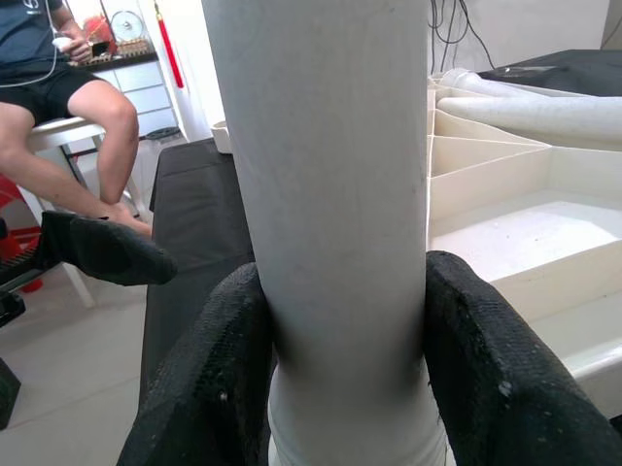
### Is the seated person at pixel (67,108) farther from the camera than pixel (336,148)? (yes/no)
yes

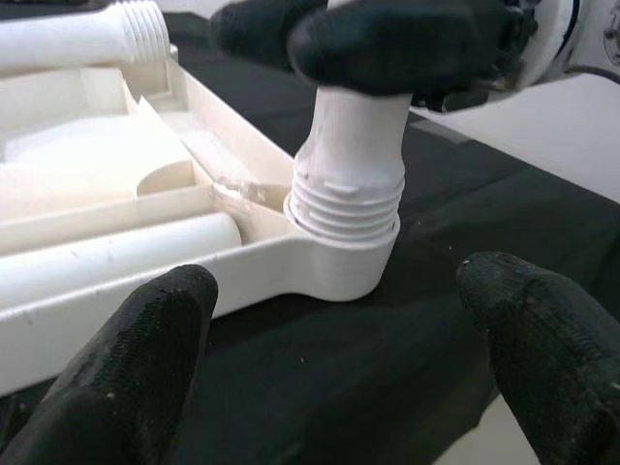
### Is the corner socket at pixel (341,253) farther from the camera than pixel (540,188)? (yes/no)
no

